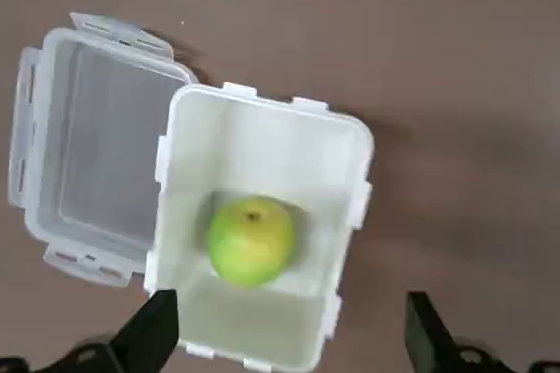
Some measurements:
Left of the end effector or right of it, where's the white plastic box at column 234, row 143? left
how far away is the white plastic box at column 234, row 143 from the camera in this shot
Round it. 15 in
State the up/down offset of the white plastic box at column 234, row 143 from the gripper's pointing line in the gripper's own frame. Round it. up: 2 in
